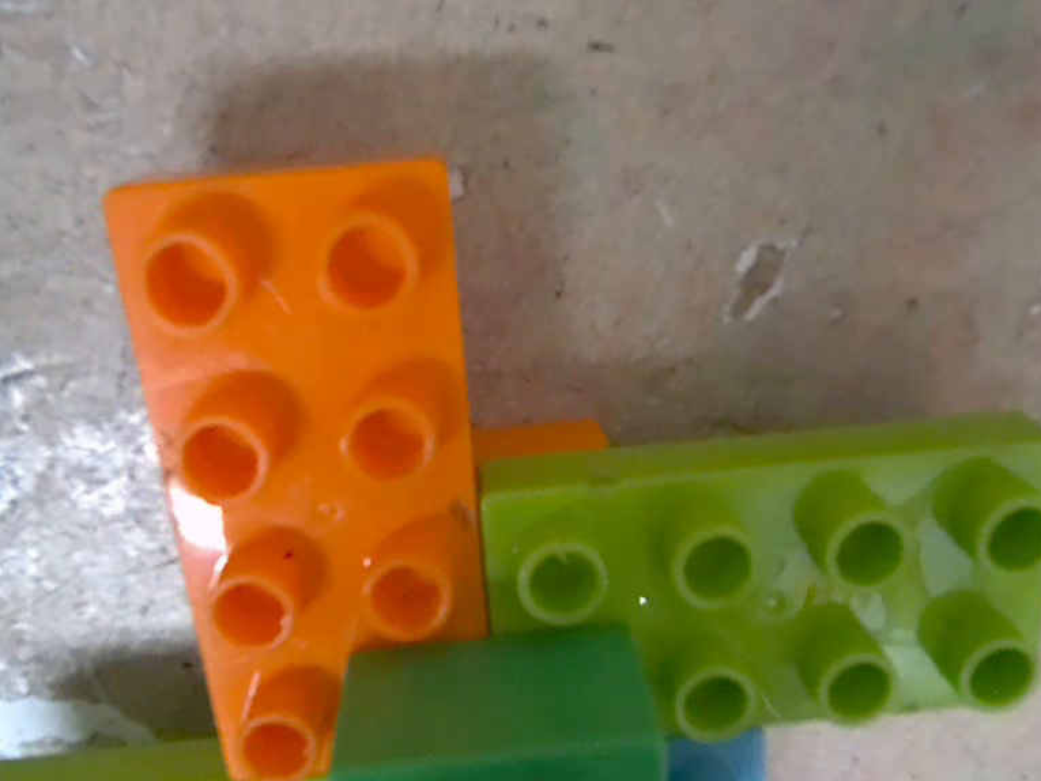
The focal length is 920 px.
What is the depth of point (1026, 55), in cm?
10.3
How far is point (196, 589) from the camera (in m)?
0.096
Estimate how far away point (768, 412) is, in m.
0.116
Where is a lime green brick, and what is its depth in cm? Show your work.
Location: (825, 572)
Opposite edges: (769, 435), (795, 720)
Size in pixels = sqrt((795 - 769)^2 + (720 - 435)^2) = 286 px
Physical size: about 3.0 cm
Distance from the camera = focal length * physical size / size in pixels = 920 * 3.0 / 286 = 9.7 cm
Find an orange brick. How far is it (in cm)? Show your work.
Location: (289, 276)
Opposite edges: (167, 490), (471, 451)
Size in pixels = sqrt((471 - 167)^2 + (490 - 451)^2) = 306 px
Physical size: about 3.0 cm
Distance from the camera = focal length * physical size / size in pixels = 920 * 3.0 / 306 = 9.0 cm
